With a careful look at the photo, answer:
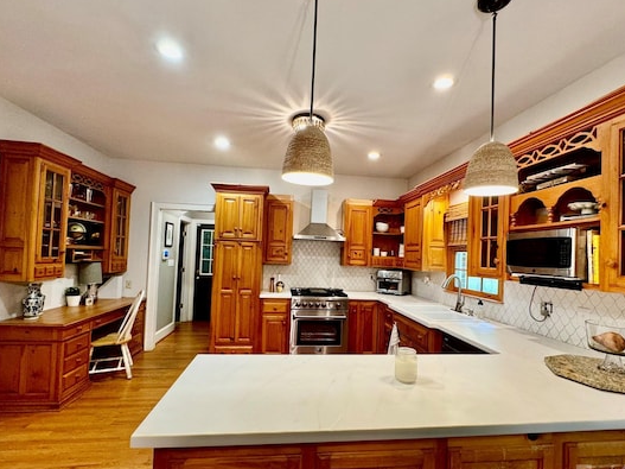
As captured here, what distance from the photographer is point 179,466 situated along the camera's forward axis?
3.19ft

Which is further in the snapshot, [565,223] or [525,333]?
[525,333]

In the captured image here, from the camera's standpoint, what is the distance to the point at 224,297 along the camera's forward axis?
4.18 meters

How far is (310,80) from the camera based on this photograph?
2.39 meters

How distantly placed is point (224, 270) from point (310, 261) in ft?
4.55

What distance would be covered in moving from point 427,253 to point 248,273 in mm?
2362

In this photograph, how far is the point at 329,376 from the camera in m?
1.46

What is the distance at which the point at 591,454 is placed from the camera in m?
1.12

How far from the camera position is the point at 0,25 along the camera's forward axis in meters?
1.99

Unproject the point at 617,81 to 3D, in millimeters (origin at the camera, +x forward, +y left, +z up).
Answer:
(1996, -1947, 970)

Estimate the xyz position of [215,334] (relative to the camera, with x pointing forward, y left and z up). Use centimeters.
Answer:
(411, 129, -134)

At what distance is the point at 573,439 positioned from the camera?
43.8 inches

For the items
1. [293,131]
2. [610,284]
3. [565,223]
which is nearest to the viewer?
[610,284]

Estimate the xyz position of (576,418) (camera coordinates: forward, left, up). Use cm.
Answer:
(109, -97, -68)

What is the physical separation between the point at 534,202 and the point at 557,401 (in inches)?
62.6

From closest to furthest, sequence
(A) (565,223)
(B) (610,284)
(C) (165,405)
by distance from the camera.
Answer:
(C) (165,405), (B) (610,284), (A) (565,223)

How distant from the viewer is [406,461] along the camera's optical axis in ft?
3.45

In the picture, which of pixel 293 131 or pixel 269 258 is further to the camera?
pixel 269 258

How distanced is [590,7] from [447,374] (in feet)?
6.59

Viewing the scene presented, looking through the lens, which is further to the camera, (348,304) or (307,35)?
(348,304)

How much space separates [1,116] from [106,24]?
1877 mm

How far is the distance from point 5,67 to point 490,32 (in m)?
3.37

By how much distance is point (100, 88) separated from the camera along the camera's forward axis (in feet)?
8.78
